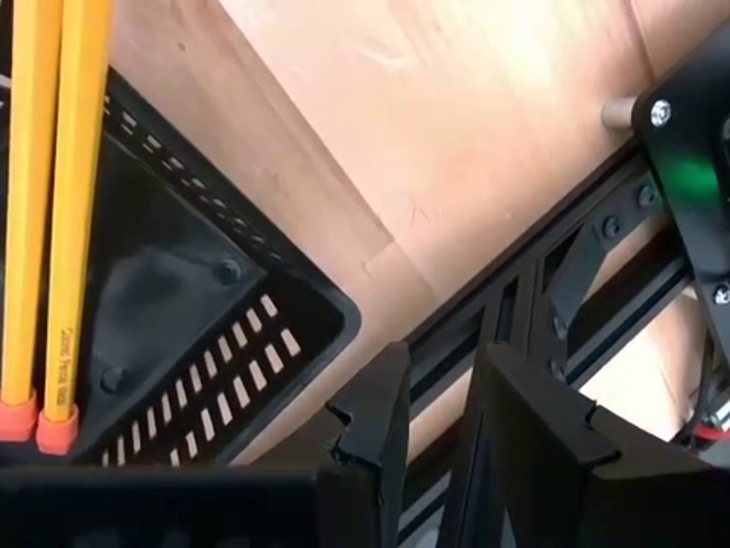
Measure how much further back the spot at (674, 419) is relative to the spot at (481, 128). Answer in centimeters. 8.4 cm
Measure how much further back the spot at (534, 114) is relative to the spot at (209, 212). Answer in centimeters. 3.1 cm
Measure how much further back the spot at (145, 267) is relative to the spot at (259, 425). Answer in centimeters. 2.7 cm
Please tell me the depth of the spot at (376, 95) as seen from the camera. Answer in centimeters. 17.4 cm
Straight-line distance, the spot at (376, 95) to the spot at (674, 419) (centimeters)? 25.1 cm
